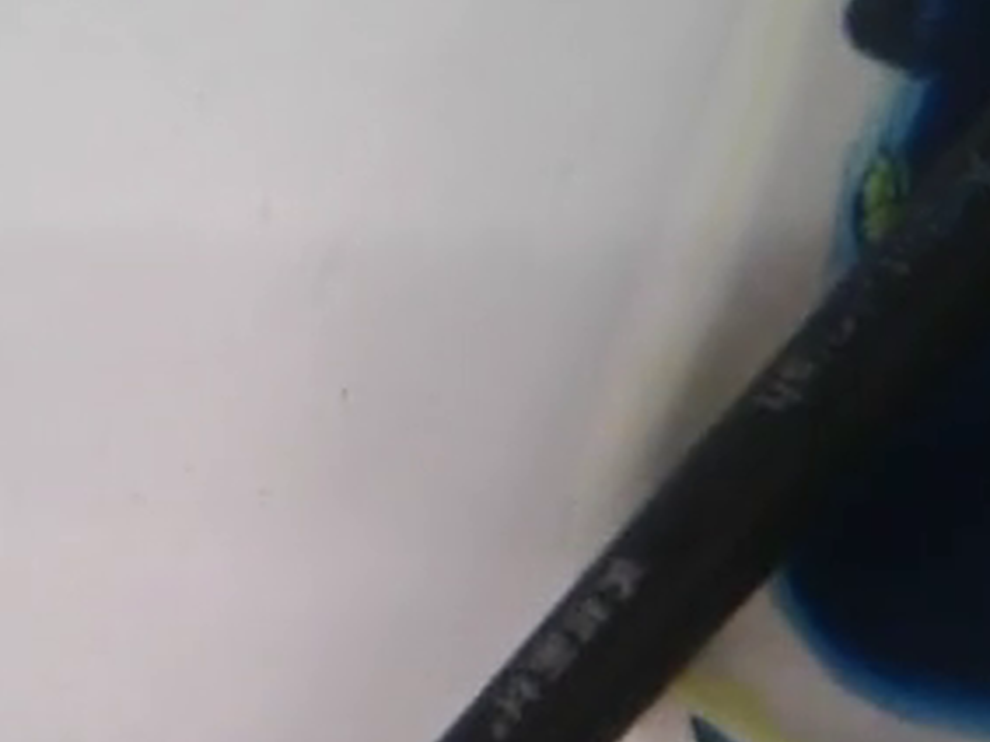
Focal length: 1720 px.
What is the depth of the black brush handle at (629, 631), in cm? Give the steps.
True size ≈ 1.1 cm
Edges: (578, 585), (676, 674)
Size in the image = √((676 − 578)² + (674 − 585)²) = 132 px
Depth = focal length × true size ÷ size in the image = 1720 × 1.1 ÷ 132 = 14.3 cm
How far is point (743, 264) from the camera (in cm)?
16.0
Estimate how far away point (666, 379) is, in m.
0.16
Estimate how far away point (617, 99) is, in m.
0.18
